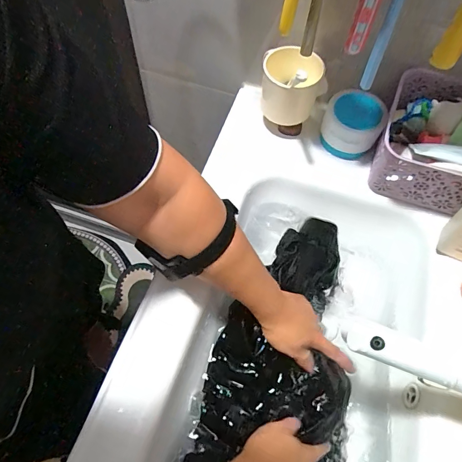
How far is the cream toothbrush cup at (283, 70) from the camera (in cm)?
53.6
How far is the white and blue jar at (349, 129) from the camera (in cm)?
56.3
